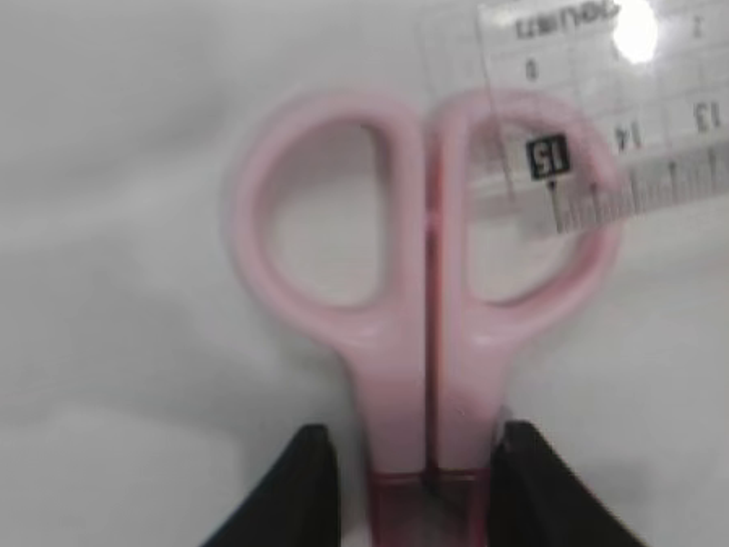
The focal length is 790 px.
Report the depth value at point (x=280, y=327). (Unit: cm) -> Approximately 11.6 cm.
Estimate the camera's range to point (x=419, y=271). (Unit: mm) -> It's about 108 mm away.
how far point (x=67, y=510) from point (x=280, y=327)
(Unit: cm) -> That's roughly 4.3 cm.
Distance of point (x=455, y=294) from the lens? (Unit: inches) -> 4.3 in or so.
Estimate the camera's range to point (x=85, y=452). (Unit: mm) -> The depth is 120 mm.
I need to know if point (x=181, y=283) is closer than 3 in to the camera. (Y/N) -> N
